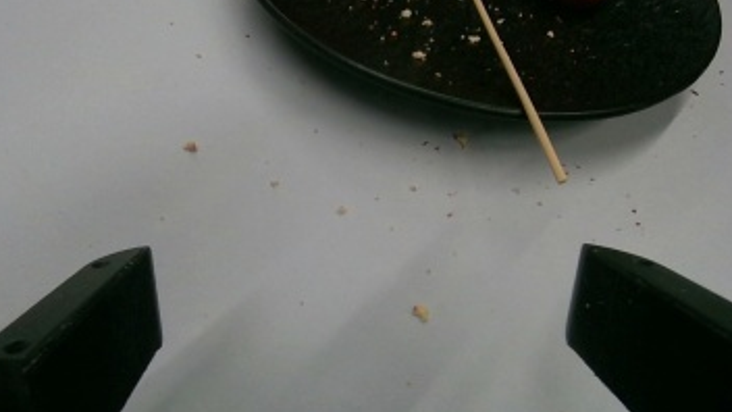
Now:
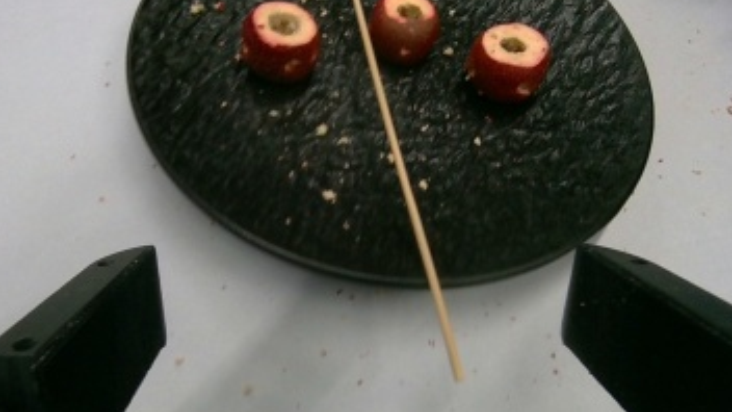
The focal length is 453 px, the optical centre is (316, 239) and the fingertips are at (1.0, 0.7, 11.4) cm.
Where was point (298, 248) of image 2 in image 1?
[399, 78]
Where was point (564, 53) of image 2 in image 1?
out of view
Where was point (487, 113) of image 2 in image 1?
[557, 14]
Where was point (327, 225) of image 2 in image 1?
[421, 71]
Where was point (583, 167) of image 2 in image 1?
[655, 52]
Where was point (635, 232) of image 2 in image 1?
[702, 123]
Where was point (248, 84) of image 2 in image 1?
out of view
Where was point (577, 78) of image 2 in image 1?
out of view
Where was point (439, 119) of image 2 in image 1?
[513, 17]
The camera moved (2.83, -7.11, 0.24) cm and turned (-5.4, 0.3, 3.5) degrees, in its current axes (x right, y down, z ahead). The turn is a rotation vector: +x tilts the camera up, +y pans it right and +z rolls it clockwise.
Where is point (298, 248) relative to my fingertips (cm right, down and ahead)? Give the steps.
In image 1: (399, 78)
Lens distortion: small
Corrected for the turn = (399, 78) rotated by (5.4, -0.3, -3.5) degrees = (388, 23)
Shift in y = 23 - 248 = -225 px
Pixels from centre = 23 - 239 = -216 px
Depth = (focal length · move down - pixels from centre · move ahead) / shift = (453 · (-7.11) - (-216) · 0.24) / (-225) = (-3220.83 - (-51.84)) / (-225) = -3168.99 / (-225) = 14.1 cm
Right of the camera = (x - centre x) · depth / focal length = (298 - 316) · 14.1 / 453 = -0.6 cm
Down from the camera = (y - centre y) · depth / focal length = (248 - 239) · 14.1 / 453 = 0.3 cm
Offset = (right, down, depth) - fingertips = (-0.6, 0.3, 14.1) - (1.0, 0.7, 11.4) = (-1.6, -0.4, 2.7) cm
Between the fingers? no
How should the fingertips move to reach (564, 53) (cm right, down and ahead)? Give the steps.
In image 1: out of view, so can't triangulate
Estimated depth ≈ 19.6 cm
Right of the camera ≈ 10.8 cm
Down from the camera ≈ -8.2 cm
Offset = (right, down, depth) - fingertips = (10.8, -8.2, 19.6) - (1.0, 0.7, 11.4) = (9.8, -8.9, 8.2) cm
Between the fingers? no
